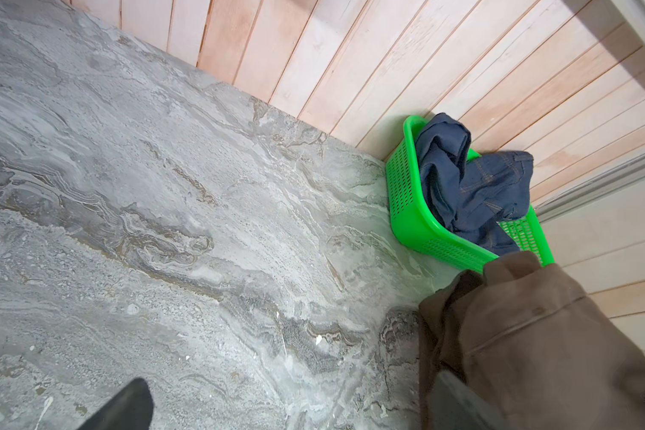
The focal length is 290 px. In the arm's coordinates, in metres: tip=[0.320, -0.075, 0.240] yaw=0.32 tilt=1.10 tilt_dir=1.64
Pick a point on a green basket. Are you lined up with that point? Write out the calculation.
Green basket: at (419, 232)
Spot straight below the gripper: (178, 414)
Gap right in the picture: about 0.325 m
Gap up in the picture: about 0.239 m
Picture right, in the arm's axes = (cos(yaw), sin(yaw)) = (cos(0.32), sin(0.32)) = (0.949, 0.315)
Picture up, in the arm's axes = (-sin(yaw), cos(yaw)) = (-0.315, 0.949)
Move = gap right * picture right + gap up * picture up = 0.325 * (0.949, 0.315) + 0.239 * (-0.315, 0.949) = (0.233, 0.329) m
Goal = tip + move = (0.320, -0.075) + (0.233, 0.329) = (0.553, 0.254) m
Distance to move = sqrt(0.233^2 + 0.329^2) = 0.403 m
Lined up (within 0.02 m)? 0.403 >= 0.02, so no
